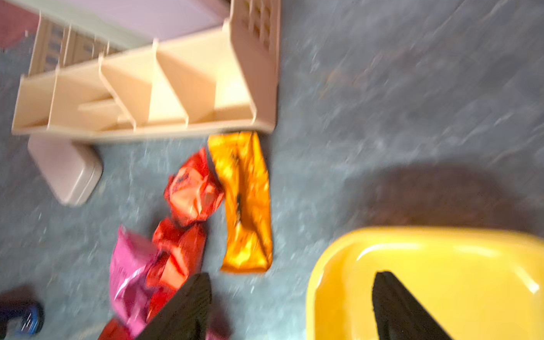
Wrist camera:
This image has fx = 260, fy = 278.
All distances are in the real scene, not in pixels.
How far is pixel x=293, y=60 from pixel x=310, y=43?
2.5 centimetres
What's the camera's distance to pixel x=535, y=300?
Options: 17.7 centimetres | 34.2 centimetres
17.7 centimetres
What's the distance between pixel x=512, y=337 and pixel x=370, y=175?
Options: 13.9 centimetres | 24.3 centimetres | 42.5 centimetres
13.9 centimetres
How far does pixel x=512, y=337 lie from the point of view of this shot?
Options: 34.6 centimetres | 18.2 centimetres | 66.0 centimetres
18.2 centimetres
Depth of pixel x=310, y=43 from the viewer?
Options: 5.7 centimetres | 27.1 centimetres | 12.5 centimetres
27.1 centimetres
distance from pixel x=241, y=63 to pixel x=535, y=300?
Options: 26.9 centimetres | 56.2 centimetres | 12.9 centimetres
26.9 centimetres
